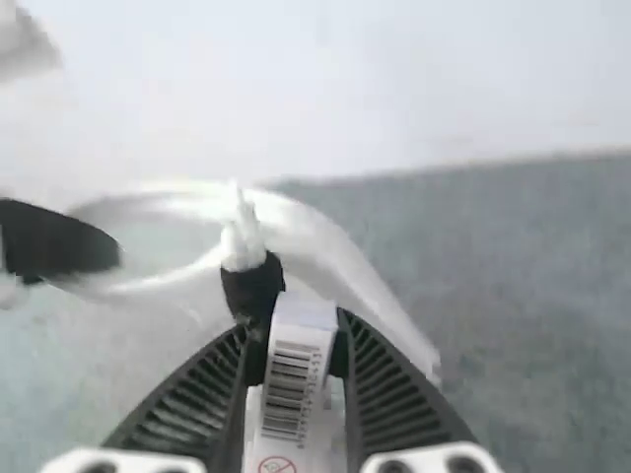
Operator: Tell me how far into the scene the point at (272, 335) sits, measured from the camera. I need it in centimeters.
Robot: The depth is 11.5 centimeters.
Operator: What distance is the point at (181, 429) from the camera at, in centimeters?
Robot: About 8.3 centimeters from the camera.
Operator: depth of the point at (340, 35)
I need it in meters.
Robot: I'd say 0.453 meters.
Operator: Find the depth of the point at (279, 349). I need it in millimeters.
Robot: 117 millimeters or so.
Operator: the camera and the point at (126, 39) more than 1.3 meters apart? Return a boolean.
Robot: false
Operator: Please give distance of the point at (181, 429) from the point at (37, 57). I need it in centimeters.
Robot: 66.7 centimeters or so.
